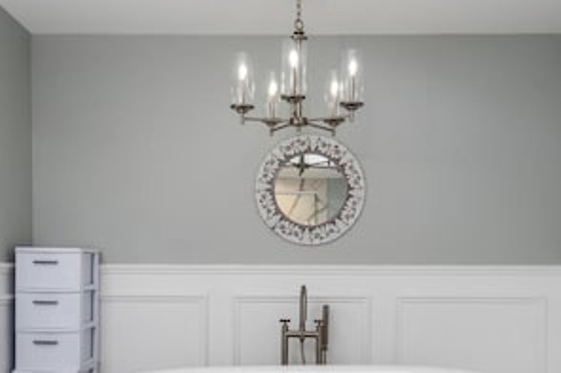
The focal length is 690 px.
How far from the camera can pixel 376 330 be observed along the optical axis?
141 inches

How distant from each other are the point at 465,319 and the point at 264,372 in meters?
1.12

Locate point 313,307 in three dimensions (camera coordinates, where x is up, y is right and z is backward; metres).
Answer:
(-0.65, 0.18, -3.60)

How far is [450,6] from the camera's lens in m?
3.35

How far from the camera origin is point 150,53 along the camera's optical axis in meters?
3.81

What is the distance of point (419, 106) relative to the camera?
3717 mm

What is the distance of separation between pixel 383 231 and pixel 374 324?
0.50 meters

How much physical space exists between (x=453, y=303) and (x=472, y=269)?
0.68ft

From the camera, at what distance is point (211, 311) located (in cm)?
364

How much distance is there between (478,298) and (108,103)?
2.24 m

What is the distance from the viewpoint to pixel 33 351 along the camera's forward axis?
3.27 metres

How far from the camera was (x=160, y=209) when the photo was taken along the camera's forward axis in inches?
146

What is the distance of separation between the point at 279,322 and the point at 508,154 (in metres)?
1.52

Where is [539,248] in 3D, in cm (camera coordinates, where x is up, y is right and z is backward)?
(-34, 139, -361)

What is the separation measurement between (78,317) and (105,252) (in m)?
0.49

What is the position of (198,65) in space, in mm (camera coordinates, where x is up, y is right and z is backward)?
(635, -436, -3786)

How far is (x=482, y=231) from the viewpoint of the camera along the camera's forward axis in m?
3.63

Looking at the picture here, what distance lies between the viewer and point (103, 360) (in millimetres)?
3622
